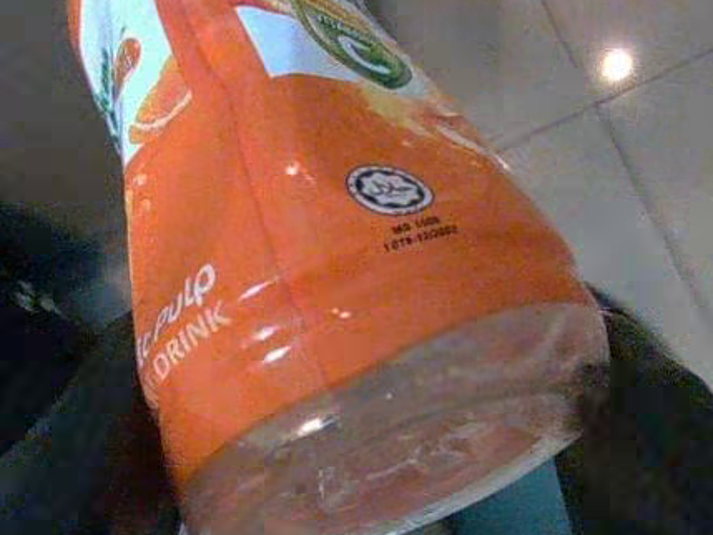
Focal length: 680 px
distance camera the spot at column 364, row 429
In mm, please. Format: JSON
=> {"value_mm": 62}
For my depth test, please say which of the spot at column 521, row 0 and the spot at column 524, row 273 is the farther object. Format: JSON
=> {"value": "spot at column 521, row 0"}
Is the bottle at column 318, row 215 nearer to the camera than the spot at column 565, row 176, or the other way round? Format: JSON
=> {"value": "bottle at column 318, row 215"}
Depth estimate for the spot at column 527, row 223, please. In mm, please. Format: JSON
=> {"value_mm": 69}
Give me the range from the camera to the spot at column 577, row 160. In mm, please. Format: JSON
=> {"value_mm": 682}
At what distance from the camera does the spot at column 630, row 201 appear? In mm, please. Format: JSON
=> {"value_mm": 646}
